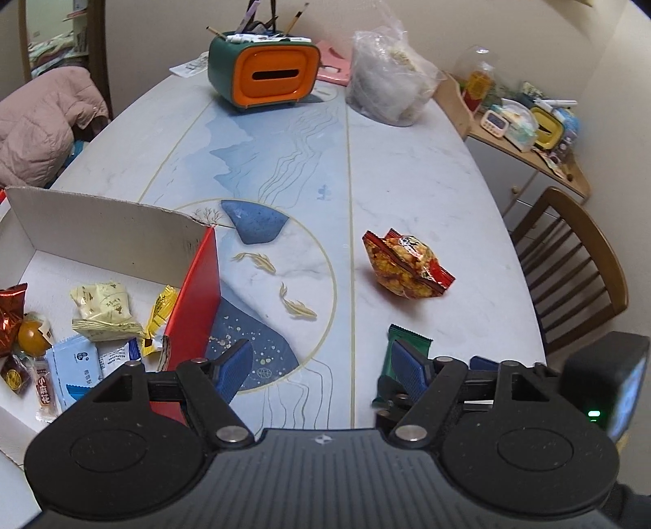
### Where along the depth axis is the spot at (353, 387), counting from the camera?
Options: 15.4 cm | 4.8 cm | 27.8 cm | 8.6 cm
27.8 cm

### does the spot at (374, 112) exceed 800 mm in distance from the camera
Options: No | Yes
No

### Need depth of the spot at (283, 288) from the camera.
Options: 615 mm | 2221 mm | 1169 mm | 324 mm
324 mm

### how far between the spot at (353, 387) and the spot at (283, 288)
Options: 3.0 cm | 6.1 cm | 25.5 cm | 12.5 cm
12.5 cm

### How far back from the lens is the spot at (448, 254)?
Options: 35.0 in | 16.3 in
16.3 in

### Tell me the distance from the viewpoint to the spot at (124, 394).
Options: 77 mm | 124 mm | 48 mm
77 mm

